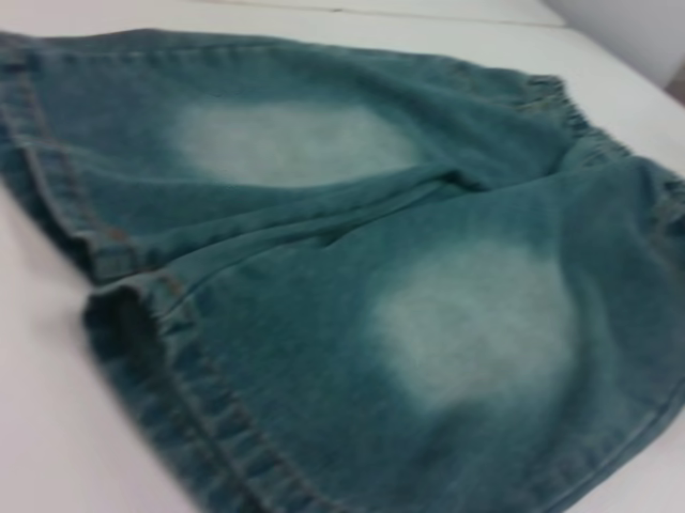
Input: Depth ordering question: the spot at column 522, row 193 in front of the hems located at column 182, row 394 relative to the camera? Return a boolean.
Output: false
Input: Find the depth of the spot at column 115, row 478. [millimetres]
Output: 215 mm
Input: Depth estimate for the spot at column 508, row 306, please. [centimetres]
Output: 36.5 cm
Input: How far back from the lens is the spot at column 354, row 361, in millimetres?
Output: 286 mm
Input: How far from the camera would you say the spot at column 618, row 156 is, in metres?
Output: 0.546 m
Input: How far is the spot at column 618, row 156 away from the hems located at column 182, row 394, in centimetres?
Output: 44.3 cm
